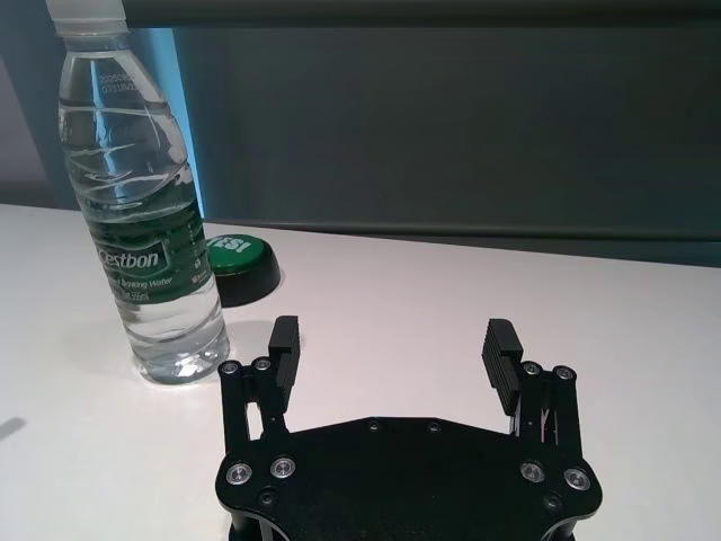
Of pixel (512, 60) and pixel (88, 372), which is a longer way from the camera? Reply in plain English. Pixel (512, 60).
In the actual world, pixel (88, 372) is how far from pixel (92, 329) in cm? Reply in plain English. It comes to 6.0 centimeters.
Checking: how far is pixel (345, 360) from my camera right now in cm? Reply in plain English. It's 35.3 centimeters away.
